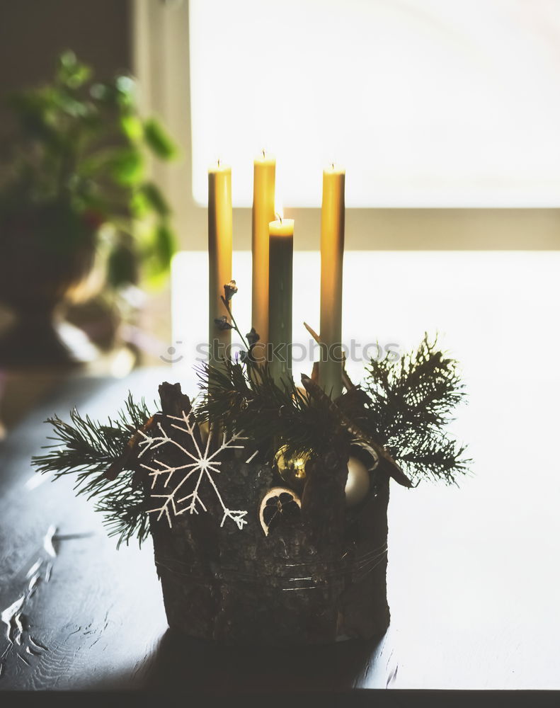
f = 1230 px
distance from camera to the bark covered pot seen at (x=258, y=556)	1.140m.
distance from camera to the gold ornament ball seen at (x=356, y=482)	1.155m.
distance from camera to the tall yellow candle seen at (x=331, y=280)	1.134m.
